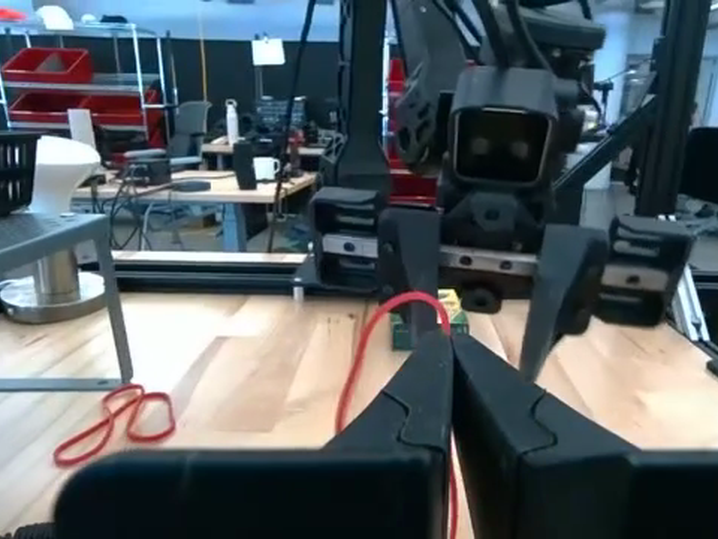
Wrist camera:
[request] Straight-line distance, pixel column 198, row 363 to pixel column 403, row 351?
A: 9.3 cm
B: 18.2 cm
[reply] B
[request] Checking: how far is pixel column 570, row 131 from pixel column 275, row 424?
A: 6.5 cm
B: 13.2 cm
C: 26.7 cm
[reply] C
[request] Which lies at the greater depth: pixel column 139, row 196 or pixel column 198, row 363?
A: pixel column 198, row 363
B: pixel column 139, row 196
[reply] B
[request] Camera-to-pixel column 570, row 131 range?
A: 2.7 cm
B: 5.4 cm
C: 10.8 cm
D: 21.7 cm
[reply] D
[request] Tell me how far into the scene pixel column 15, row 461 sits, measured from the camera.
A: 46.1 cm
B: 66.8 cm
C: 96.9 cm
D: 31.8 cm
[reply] D
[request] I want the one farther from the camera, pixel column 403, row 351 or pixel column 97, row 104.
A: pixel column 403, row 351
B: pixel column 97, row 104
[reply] B
